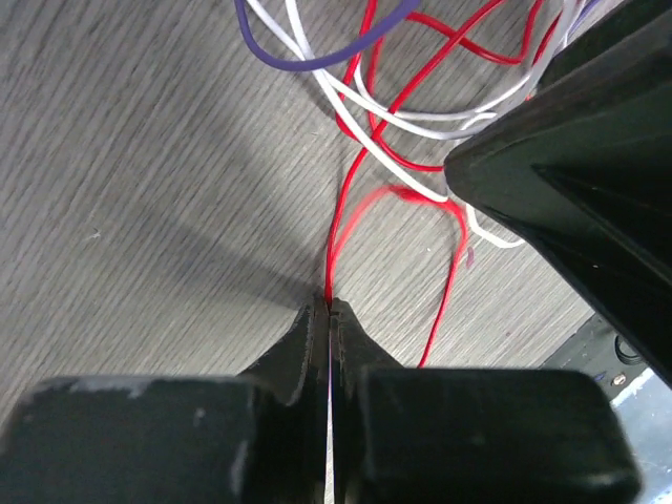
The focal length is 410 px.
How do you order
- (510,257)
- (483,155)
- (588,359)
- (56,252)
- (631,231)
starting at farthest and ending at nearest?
1. (588,359)
2. (510,257)
3. (56,252)
4. (483,155)
5. (631,231)

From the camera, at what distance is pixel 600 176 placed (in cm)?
6.8

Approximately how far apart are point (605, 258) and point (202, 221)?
0.332 ft

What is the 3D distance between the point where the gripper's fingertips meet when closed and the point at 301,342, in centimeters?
5.3

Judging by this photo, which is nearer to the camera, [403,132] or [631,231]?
[631,231]

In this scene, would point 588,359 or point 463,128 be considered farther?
point 588,359

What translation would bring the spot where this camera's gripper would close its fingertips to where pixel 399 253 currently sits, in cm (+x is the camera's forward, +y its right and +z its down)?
(0.5, 2.7, -1.8)

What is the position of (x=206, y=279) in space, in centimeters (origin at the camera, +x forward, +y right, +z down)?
(13.0, -4.1, 0.8)

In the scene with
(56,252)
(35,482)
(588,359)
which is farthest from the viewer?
(588,359)

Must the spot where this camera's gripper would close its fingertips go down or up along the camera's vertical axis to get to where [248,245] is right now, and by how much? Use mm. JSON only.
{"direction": "up", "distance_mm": 21}

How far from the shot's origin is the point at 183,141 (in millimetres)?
107

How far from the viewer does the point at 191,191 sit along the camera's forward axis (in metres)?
0.11

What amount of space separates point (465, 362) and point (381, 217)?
10.7cm

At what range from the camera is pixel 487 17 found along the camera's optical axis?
119 millimetres

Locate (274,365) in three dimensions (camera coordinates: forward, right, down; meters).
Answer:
(0.083, -0.013, 0.023)

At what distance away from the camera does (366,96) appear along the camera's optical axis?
11.6cm

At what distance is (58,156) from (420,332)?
0.15 meters

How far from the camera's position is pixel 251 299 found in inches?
5.54

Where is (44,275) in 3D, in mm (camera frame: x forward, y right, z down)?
(111, -80, 6)

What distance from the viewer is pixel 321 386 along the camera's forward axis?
0.07 metres

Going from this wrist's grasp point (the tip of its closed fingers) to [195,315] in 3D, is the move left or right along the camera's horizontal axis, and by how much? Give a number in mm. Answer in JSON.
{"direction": "left", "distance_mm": 43}

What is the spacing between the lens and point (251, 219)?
4.93 inches

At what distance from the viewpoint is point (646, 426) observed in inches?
13.88

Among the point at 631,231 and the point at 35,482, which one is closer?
the point at 35,482

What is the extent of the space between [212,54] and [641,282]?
106mm

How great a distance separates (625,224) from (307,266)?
95 millimetres

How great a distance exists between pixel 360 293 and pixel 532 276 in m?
0.09
